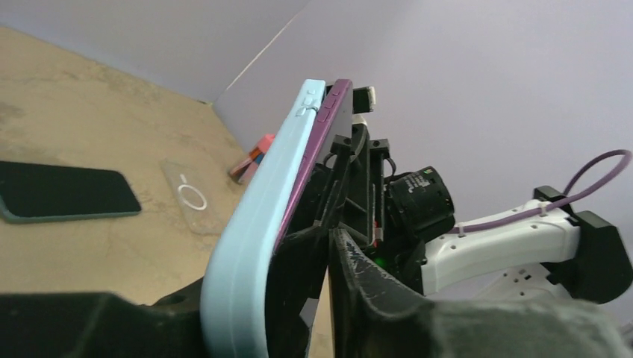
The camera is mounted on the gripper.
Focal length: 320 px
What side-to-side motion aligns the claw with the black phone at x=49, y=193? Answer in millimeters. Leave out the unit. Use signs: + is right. -273
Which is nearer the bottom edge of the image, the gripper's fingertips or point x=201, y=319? Point x=201, y=319
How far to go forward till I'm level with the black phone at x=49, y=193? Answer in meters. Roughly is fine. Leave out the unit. 0.13
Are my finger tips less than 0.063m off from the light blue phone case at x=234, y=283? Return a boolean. False
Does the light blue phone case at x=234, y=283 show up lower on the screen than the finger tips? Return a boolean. True
